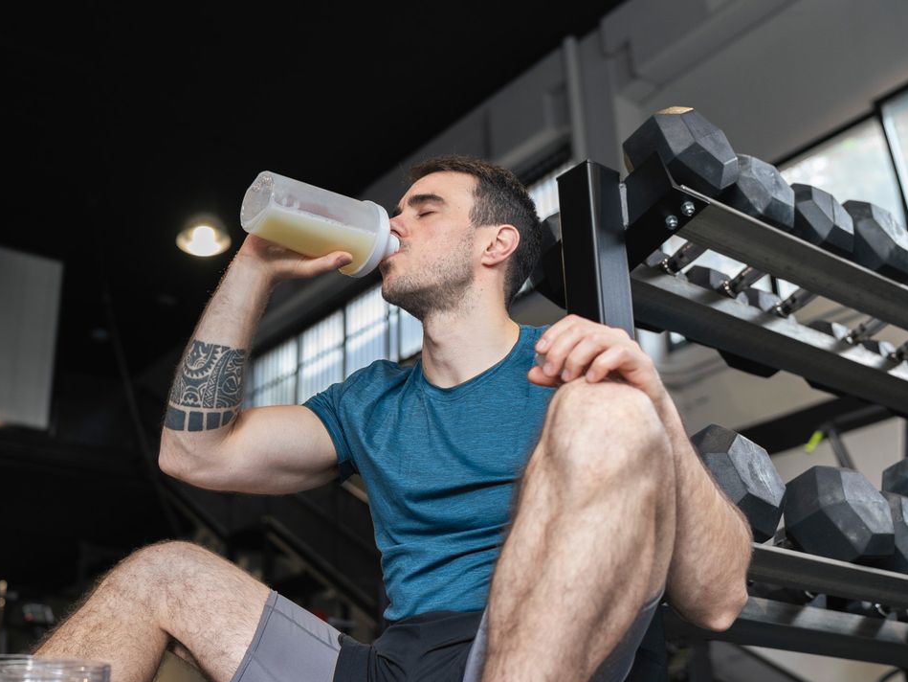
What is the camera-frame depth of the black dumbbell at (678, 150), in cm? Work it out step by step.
Edges: (625, 140), (738, 176)
Physical size parallel to the image plane ≈ 15.1 cm
Size in pixels = √((738 − 625)² + (176 − 140)²) = 119 px
Focal length ≈ 1010 px
Depth = focal length × physical size / size in pixels = 1010 × 15.1 / 119 = 128.2 cm
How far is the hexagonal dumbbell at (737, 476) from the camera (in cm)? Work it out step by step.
Edges: (705, 427), (776, 535)
Physical size parallel to the image plane ≈ 16.5 cm
Size in pixels = √((776 − 705)² + (535 − 427)²) = 129 px
Depth = focal length × physical size / size in pixels = 1010 × 16.5 / 129 = 129.2 cm
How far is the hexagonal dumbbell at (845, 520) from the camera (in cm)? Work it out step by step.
Edges: (782, 518), (892, 518)
Physical size parallel to the image plane ≈ 15.2 cm
Size in pixels = 892 − 782 = 110 px
Depth = focal length × physical size / size in pixels = 1010 × 15.2 / 110 = 139.6 cm
